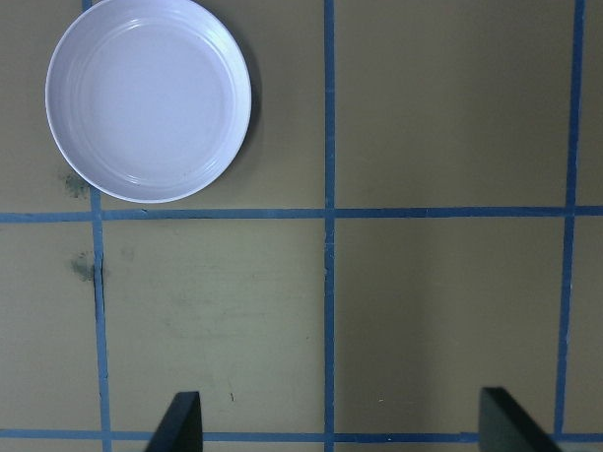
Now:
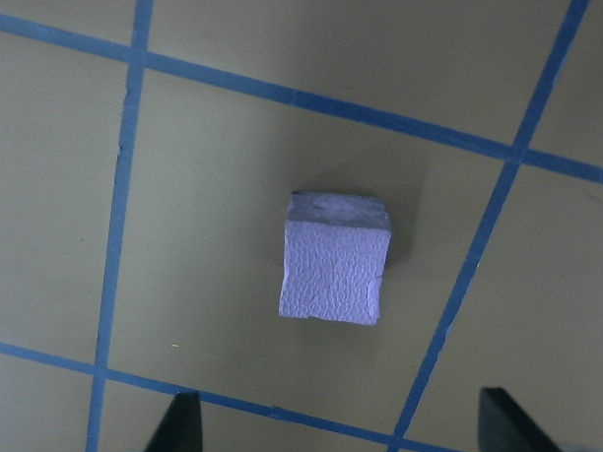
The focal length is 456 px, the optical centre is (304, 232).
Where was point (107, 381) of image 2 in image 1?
[335, 444]
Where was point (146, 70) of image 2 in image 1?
[336, 219]
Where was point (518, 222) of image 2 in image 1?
[586, 251]
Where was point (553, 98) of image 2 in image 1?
[579, 174]
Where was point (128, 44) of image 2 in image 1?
[323, 207]
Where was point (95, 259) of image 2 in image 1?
[317, 349]
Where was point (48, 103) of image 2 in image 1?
[278, 254]
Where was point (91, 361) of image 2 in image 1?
[321, 431]
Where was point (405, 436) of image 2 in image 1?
[564, 430]
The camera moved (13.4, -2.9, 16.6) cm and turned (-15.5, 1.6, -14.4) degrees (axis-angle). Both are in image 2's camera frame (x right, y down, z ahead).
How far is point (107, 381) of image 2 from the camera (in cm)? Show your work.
Same point in image 1: (335, 444)
Lens distortion: small
With the camera's turn undone = (335, 444) rotated by (15.5, -1.6, 14.4) degrees = (286, 308)
Shift in x = 286 − 107 = 179 px
Pixels from centre = 286 − 304 = -18 px
Depth = (focal length × move right − pixels from centre × move ahead) / shift = (456 × 13.4 − (-18) × 16.6) / 179 = (6110.4 − (-298.8)) / 179 = 6409.2 / 179 = 35.8 cm
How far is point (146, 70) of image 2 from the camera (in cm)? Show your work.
Same point in image 1: (336, 219)
Lens distortion: small
With the camera's turn undone = (336, 219) rotated by (15.5, -1.6, 14.4) degrees = (343, 100)
Shift in x = 343 − 146 = 197 px
Pixels from centre = 343 − 304 = 39 px
Depth = (focal length × move right − pixels from centre × move ahead) / shift = (456 × 13.4 − 39 × 16.6) / 197 = (6110.4 − 647.4) / 197 = 5463 / 197 = 27.7 cm
